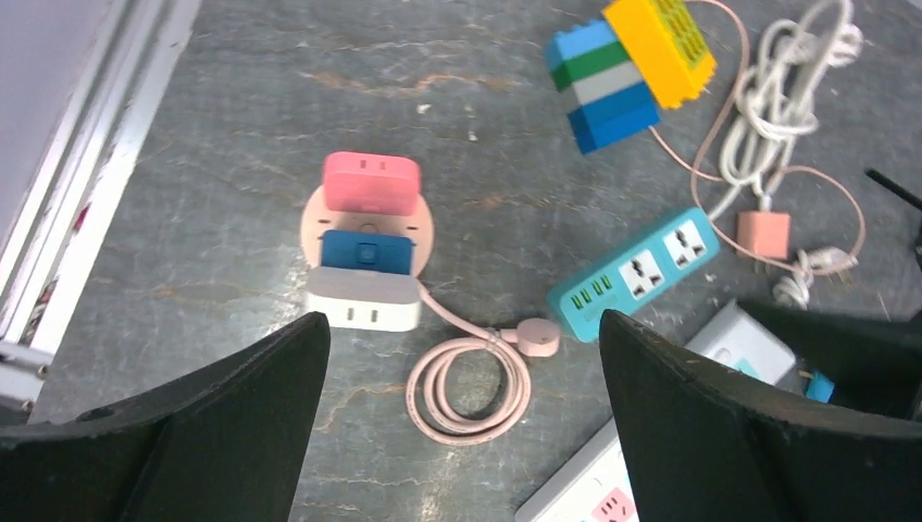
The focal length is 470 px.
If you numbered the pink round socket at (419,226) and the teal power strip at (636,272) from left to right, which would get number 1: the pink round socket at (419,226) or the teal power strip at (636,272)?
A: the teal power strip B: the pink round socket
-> B
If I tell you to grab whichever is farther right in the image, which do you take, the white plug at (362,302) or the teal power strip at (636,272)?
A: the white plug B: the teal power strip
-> B
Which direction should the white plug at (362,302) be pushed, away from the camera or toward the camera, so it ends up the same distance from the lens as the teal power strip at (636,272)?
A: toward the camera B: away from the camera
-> B
